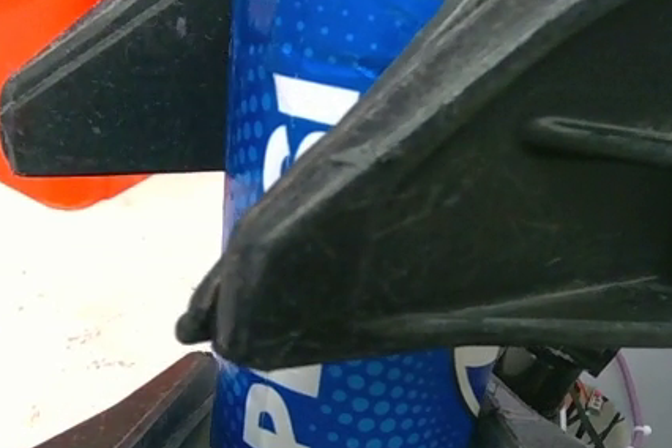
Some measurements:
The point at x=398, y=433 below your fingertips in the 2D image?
Yes.
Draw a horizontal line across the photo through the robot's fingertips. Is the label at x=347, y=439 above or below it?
Below.
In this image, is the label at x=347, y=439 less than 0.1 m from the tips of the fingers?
Yes.
